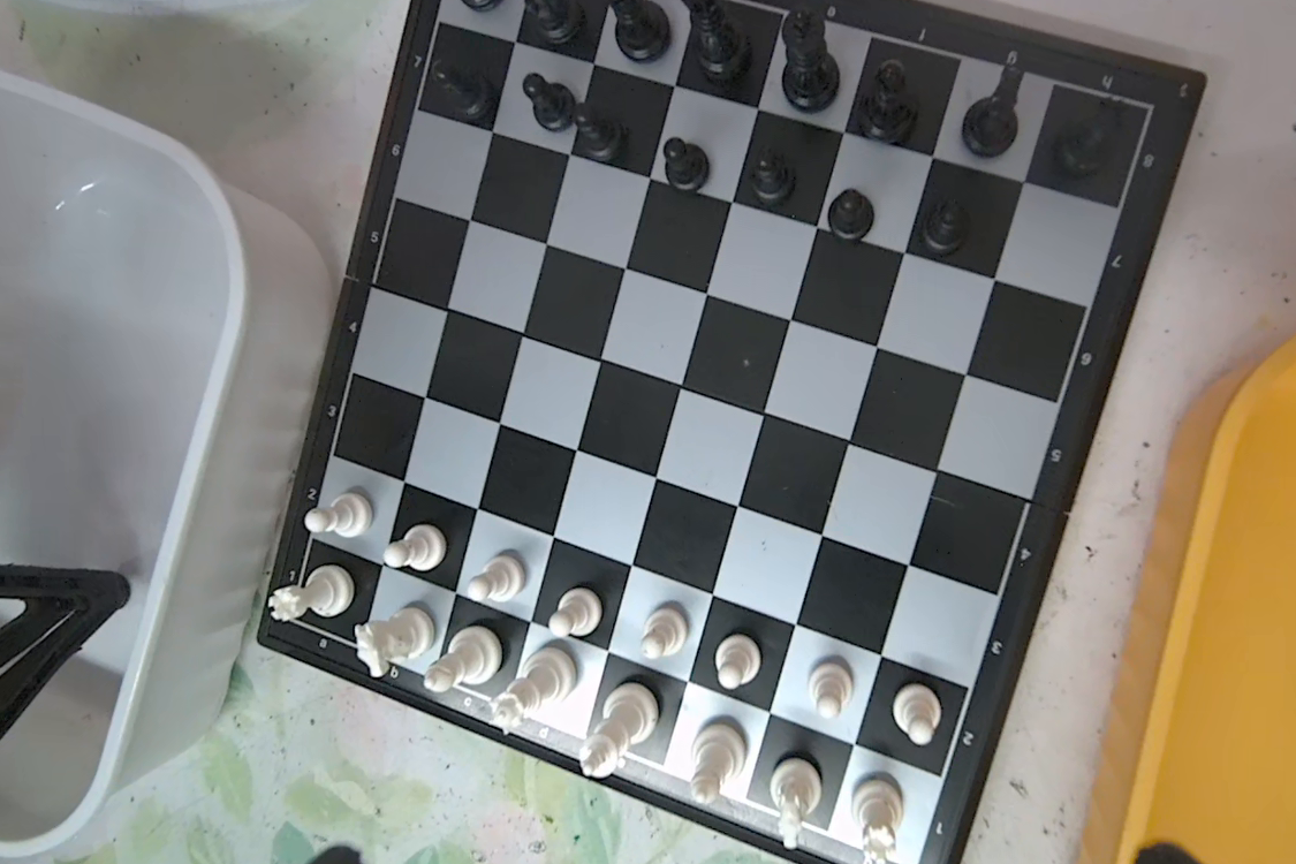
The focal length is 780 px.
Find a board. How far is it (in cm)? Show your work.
Location: (765, 423)
Endpoints: (349, 266), (1073, 493)
Size in pixels = sqrt((1073 - 349)**2 + (493 - 266)**2) = 759 px
Physical size ~ 27.9 cm
Distance from the camera = focal length * physical size / size in pixels = 780 * 27.9 / 759 = 28.7 cm
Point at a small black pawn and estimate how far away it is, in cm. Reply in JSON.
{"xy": [681, 154], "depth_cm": 25.9}
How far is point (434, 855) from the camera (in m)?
0.320
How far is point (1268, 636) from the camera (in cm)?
26.6
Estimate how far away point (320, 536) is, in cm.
30.5
